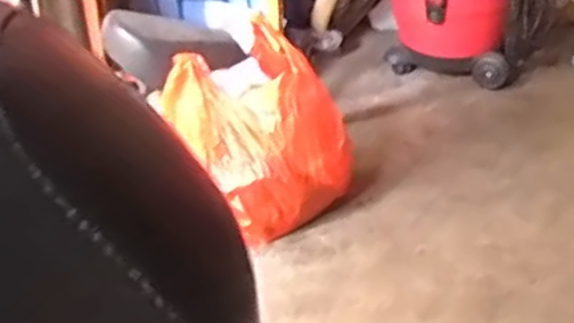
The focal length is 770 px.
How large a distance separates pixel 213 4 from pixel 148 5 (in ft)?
0.499

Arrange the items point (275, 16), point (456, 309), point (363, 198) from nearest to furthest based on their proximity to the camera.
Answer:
1. point (456, 309)
2. point (363, 198)
3. point (275, 16)

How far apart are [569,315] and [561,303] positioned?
22 millimetres

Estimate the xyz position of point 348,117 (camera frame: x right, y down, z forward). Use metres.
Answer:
(0.152, -0.107, 1.886)

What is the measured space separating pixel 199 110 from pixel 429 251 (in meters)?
0.476

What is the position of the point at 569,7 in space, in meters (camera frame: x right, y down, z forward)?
(0.862, -0.475, 2.251)

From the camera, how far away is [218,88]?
1.439 metres

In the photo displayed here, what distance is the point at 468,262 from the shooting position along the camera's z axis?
1.324 m

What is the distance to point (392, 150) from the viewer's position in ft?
5.593

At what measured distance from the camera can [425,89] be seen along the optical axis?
76.72 inches

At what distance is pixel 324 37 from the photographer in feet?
7.131

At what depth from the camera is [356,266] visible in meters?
1.307

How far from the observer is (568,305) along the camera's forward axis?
119.3 cm

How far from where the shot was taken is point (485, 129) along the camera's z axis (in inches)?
69.10

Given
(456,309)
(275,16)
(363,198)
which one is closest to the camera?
(456,309)

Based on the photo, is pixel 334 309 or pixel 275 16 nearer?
pixel 334 309

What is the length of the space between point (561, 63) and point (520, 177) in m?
0.688

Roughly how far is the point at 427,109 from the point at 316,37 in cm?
46.7

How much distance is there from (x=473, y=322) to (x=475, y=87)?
85.3 centimetres

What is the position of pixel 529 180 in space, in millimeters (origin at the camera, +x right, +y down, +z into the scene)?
(510, 41, 1574)

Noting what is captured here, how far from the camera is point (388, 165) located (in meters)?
1.663
